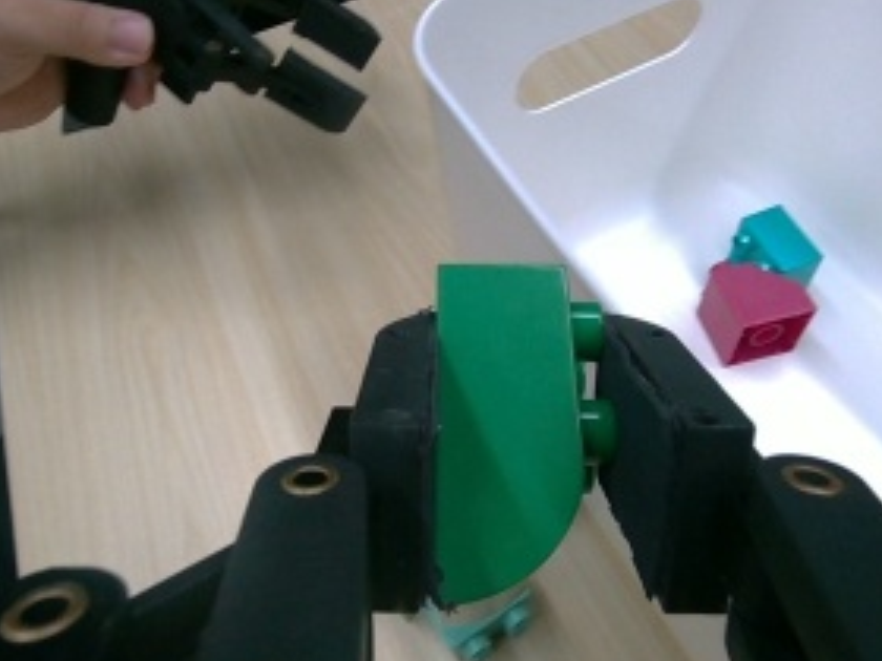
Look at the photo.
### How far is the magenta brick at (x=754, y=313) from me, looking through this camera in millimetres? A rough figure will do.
266

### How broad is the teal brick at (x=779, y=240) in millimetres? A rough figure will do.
34

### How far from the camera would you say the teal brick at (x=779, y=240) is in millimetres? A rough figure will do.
280

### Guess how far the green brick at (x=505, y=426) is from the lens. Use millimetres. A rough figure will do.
93

